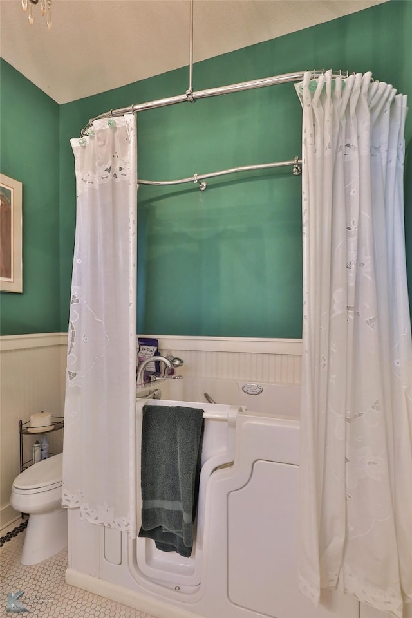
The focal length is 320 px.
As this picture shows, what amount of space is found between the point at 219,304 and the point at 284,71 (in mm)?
1455

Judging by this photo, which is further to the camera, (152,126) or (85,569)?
(152,126)

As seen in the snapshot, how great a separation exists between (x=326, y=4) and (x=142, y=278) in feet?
6.13

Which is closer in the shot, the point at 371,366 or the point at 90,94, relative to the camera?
the point at 371,366

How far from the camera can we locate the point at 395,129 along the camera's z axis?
122 centimetres

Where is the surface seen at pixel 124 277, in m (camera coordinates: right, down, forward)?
(-0.35, -0.14, 1.41)

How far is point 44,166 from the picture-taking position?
233 cm

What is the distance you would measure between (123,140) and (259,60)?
1.19 meters

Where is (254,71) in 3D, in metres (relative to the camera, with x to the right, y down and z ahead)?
(0.30, -1.47, 2.00)

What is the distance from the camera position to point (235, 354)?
2053 millimetres

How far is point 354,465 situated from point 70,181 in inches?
99.6

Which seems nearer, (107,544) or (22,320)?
(107,544)

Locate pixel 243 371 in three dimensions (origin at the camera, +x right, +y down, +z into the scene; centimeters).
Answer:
(23, 39, 203)

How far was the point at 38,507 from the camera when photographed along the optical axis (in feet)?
5.41

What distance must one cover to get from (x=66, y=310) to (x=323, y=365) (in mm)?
1990

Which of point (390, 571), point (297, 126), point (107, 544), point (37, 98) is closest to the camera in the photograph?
point (390, 571)

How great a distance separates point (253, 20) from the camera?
182 centimetres

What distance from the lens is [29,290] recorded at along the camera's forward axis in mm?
2199

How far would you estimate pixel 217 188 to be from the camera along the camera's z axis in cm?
209

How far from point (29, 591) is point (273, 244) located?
2158 millimetres

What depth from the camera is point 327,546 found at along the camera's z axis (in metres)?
1.11

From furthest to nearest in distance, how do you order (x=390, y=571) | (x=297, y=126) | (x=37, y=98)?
(x=37, y=98) > (x=297, y=126) > (x=390, y=571)

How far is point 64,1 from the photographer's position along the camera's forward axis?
1.69m
